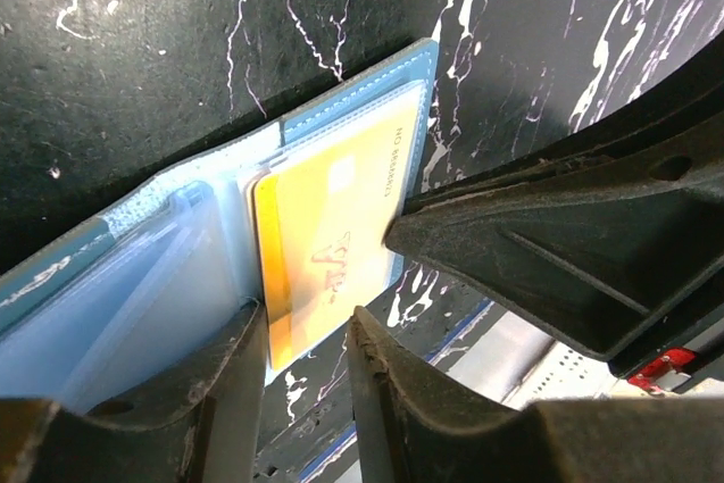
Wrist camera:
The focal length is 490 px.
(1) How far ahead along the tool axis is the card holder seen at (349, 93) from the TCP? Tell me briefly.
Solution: Approx. 26 mm.
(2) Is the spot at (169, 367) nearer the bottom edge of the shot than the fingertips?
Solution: Yes.
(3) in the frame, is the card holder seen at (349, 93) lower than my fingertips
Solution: No.
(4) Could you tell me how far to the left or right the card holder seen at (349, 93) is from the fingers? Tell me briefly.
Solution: 12 mm right.
